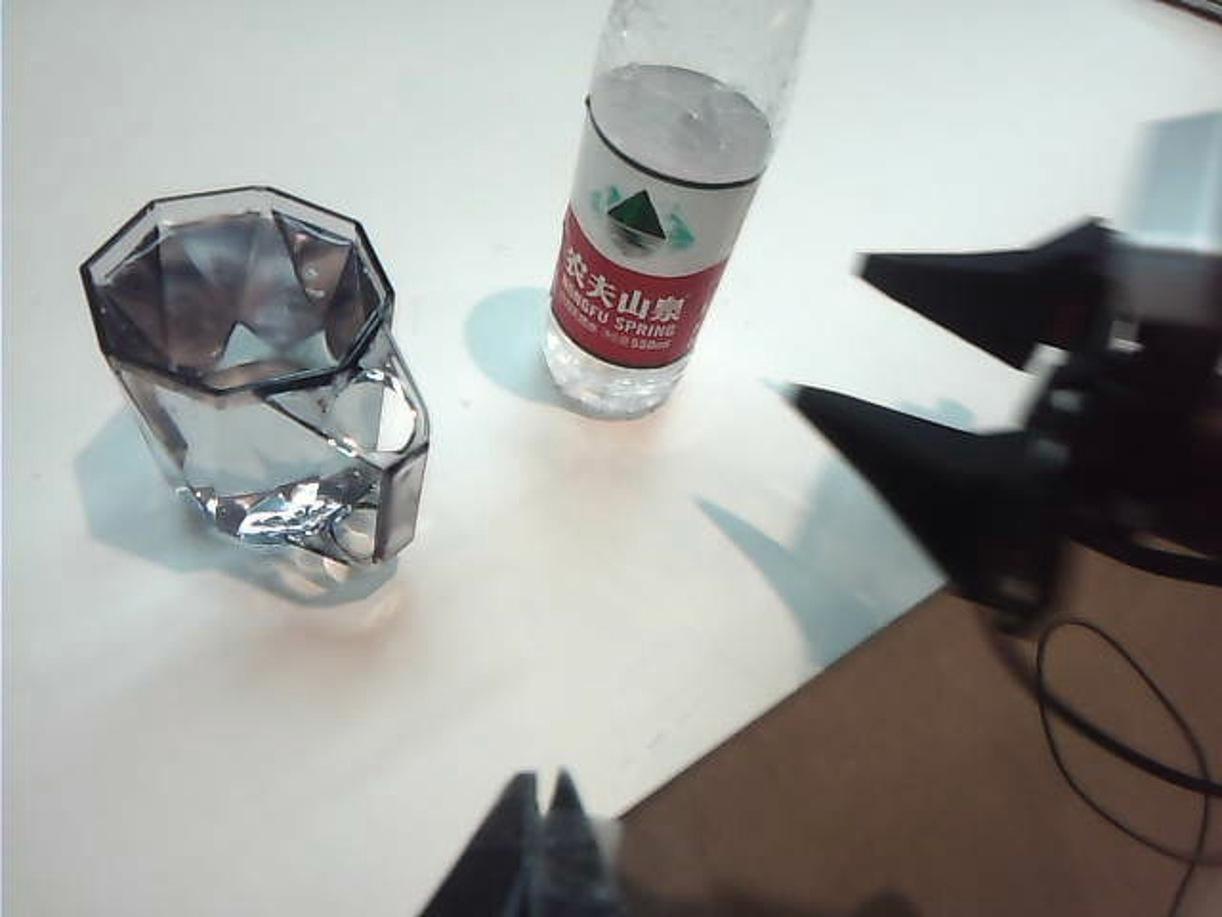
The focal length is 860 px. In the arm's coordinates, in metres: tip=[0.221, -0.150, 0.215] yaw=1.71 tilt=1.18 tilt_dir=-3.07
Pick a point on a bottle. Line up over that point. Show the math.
Bottle: pixel (694, 75)
Going straight down, the gripper lands: below the picture
Gap right in the picture ≈ 0.030 m
Gap up in the picture ≈ 0.226 m
Picture right, in the arm's axes = (cos(yaw), sin(yaw)) = (cos(1.71), sin(1.71)) = (-0.139, 0.990)
Picture up, in the arm's axes = (-sin(yaw), cos(yaw)) = (-0.990, -0.139)
Move = gap right · picture right + gap up · picture up = 0.030 · (-0.139, 0.990) + 0.226 · (-0.990, -0.139) = (-0.228, -0.002) m
Goal = tip + move = (0.221, -0.150) + (-0.228, -0.002) = (-0.007, -0.152) m
Length of the move = √((-0.228)² + (-0.002)²) = 0.228 m
Lined up before the move (within 0.02 m)? 0.228 ≥ 0.02, so no
